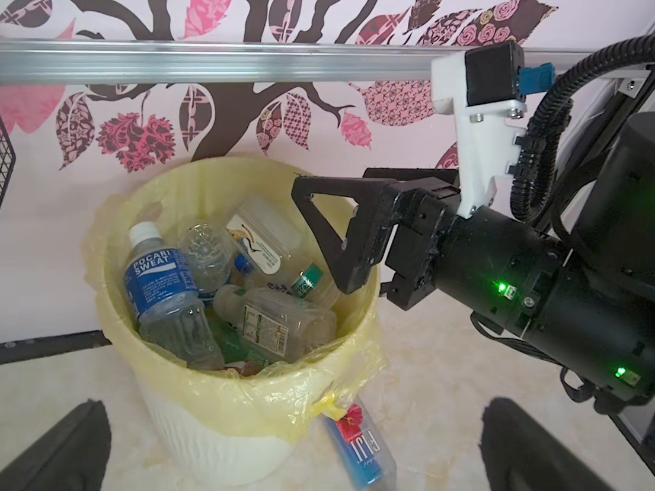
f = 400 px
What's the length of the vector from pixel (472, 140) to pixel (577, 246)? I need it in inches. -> 3
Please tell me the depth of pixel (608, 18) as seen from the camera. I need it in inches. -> 22
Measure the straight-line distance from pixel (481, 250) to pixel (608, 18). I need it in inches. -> 21
